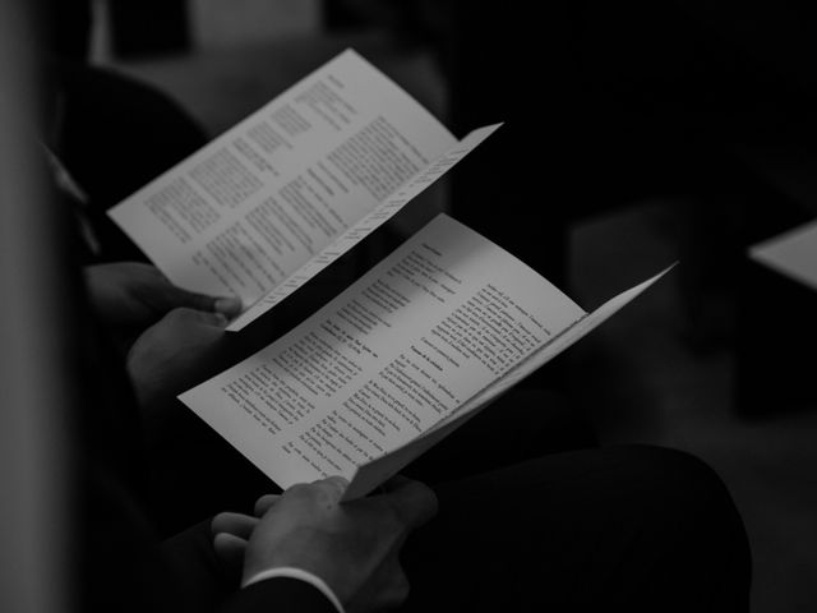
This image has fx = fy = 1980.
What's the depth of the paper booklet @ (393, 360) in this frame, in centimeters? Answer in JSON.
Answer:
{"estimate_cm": 119.6}
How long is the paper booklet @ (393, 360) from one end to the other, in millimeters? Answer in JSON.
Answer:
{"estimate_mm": 280}
